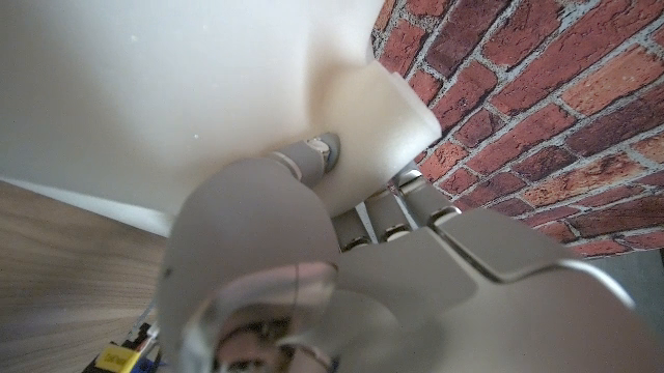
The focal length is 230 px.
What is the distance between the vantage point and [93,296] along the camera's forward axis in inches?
9.81

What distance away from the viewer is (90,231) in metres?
0.21

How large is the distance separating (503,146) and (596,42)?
0.19m

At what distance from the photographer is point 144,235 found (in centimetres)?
27.9

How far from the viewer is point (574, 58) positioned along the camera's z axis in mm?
318

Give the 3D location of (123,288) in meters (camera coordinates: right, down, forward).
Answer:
(-0.253, 0.110, 0.289)

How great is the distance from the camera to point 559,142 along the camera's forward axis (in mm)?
409

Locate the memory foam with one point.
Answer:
[197, 93]

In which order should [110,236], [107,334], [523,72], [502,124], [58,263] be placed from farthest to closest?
1. [502,124]
2. [523,72]
3. [107,334]
4. [110,236]
5. [58,263]

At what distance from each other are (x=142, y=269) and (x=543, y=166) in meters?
0.70

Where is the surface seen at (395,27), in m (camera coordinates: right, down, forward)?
(0.116, -0.255, 0.387)

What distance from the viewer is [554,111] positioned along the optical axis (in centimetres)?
37.6

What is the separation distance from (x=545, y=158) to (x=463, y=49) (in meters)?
0.26

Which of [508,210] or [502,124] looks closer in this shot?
[502,124]

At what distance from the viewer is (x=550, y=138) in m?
0.41

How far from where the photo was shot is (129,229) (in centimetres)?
25.0

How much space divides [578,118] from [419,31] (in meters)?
0.28

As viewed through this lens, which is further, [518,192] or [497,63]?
[518,192]
